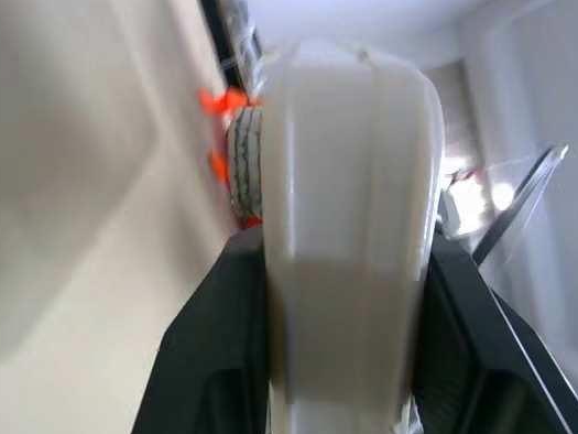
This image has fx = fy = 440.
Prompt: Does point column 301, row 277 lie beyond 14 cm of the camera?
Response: No

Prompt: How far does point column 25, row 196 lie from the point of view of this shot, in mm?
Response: Approx. 126 mm

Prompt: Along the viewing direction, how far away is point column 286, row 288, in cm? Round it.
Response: Approx. 7 cm

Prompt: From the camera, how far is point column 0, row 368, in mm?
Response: Approx. 105 mm

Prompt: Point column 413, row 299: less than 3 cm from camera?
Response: No

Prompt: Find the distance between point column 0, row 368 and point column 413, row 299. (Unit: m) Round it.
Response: Approx. 0.10 m

